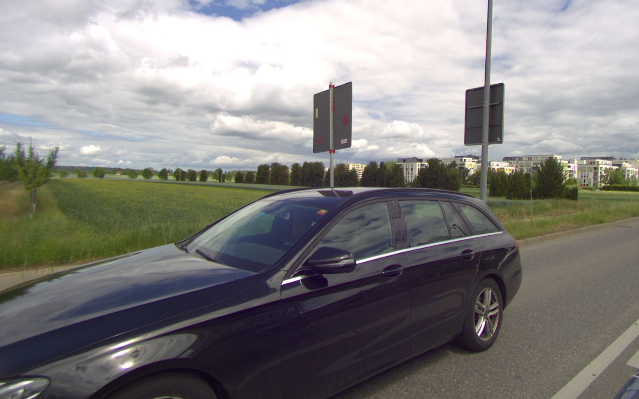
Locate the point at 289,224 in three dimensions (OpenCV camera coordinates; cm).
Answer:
(-30, 24, 389)

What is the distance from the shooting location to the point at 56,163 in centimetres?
2298

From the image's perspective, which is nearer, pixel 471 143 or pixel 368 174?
pixel 471 143

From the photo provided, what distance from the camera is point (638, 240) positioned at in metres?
10.2

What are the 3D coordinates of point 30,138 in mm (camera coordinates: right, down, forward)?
(-12062, -2464, 16542)

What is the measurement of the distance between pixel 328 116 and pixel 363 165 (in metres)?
61.4

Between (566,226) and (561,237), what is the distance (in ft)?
3.72

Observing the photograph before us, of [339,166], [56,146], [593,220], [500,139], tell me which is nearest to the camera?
[500,139]

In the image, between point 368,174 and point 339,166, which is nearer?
point 368,174

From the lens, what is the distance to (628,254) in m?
8.25

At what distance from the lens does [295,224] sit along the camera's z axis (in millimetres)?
3908

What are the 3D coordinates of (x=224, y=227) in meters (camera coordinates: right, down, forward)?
(-0.86, 0.24, 3.56)

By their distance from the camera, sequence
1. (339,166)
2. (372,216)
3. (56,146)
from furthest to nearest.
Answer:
(339,166)
(56,146)
(372,216)

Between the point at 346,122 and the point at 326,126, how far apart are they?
0.48 m

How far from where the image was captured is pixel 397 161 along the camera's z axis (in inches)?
2399

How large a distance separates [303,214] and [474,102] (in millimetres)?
9472

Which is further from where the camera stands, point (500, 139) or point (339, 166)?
point (339, 166)

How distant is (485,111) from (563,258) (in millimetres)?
4522

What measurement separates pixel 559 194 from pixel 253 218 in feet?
151

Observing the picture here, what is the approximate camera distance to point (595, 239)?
10300mm

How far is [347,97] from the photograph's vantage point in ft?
19.7

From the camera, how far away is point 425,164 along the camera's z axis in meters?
55.6

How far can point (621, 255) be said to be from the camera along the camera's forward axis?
26.2 ft
